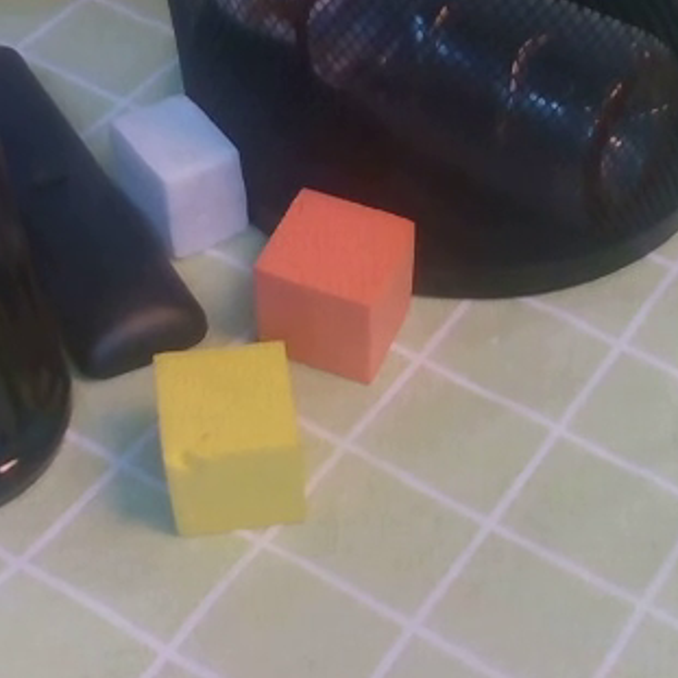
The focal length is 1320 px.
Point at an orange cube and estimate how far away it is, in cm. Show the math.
Position in the image: (336, 267)
Endpoints: (307, 362), (359, 205)
Size in the image = √((359 - 307)² + (362 - 205)²) = 165 px
Real size ≈ 4.9 cm
Depth = focal length · real size / size in the image = 1320 · 4.9 / 165 = 39.2 cm
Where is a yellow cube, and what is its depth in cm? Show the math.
Position in the image: (229, 430)
Endpoints: (217, 350), (243, 527)
Size in the image = √((243 - 217)² + (527 - 350)²) = 179 px
Real size ≈ 4.8 cm
Depth = focal length · real size / size in the image = 1320 · 4.8 / 179 = 35.4 cm
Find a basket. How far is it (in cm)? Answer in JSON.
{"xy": [535, 103], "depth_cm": 39.1}
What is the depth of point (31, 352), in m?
0.35
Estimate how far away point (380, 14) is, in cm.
39.5
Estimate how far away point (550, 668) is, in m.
0.35
